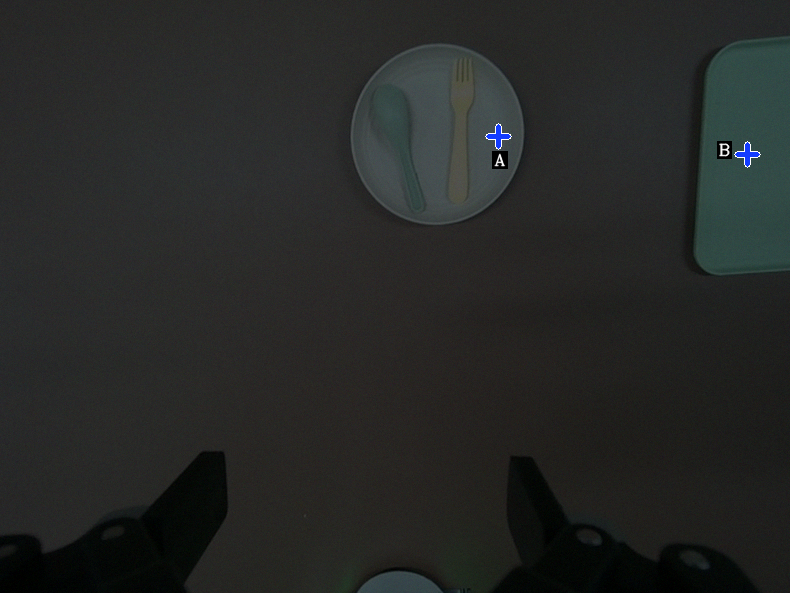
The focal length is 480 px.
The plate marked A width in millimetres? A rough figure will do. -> 202 millimetres
